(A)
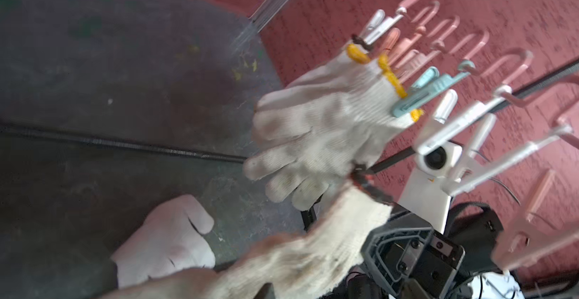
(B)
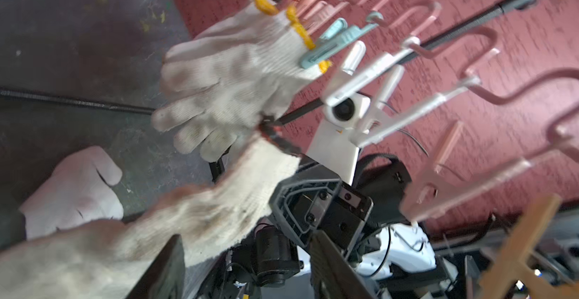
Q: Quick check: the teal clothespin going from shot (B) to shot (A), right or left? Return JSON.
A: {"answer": "right"}
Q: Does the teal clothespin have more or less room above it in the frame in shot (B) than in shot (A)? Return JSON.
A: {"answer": "less"}
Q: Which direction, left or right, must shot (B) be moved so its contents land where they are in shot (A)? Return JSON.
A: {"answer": "right"}
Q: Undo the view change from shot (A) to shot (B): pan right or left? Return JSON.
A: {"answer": "left"}
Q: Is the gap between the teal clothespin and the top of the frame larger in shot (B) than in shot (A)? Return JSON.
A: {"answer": "no"}
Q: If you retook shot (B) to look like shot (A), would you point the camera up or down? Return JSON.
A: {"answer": "up"}
